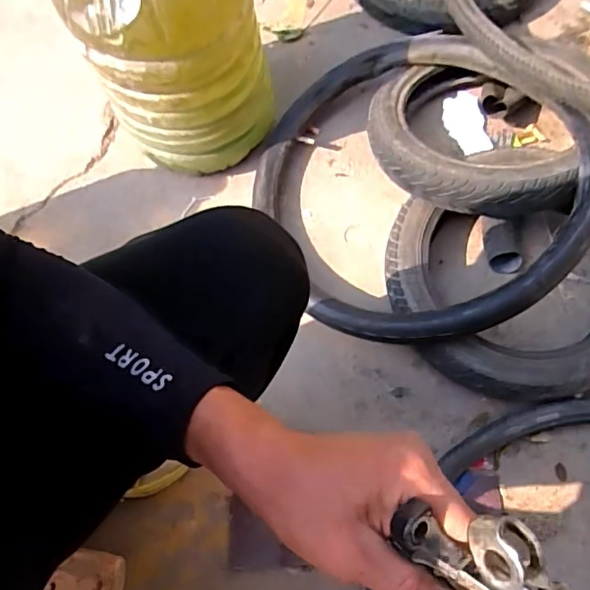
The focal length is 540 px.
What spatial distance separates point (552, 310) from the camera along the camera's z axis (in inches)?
28.70

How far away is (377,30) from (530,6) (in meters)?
0.298

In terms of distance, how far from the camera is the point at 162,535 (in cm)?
65.6

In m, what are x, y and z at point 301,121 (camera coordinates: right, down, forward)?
(0.013, -0.252, 0.852)

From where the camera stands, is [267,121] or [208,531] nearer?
[208,531]

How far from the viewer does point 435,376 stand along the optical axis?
27.49 inches

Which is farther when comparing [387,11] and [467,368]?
[387,11]

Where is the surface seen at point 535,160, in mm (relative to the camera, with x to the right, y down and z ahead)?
(307, -168, 698)

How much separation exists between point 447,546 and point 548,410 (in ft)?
1.582

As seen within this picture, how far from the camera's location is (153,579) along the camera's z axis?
0.637 metres

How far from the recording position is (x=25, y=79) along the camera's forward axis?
39.72 inches

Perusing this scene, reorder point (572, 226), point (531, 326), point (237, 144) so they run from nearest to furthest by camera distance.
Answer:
point (572, 226) < point (531, 326) < point (237, 144)

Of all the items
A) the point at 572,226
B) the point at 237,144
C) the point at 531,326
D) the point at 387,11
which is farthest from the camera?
the point at 387,11

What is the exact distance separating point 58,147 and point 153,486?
563mm

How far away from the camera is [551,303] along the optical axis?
733 millimetres

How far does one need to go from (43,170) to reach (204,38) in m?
0.387

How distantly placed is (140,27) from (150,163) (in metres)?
0.272

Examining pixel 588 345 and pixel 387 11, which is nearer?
pixel 588 345

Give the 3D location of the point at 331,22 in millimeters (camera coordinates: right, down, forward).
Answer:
(65, -451, 983)

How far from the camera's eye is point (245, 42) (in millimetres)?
718

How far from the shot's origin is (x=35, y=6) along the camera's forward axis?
1.024m

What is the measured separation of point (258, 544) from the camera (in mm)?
642

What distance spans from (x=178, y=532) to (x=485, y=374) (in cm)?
42.6
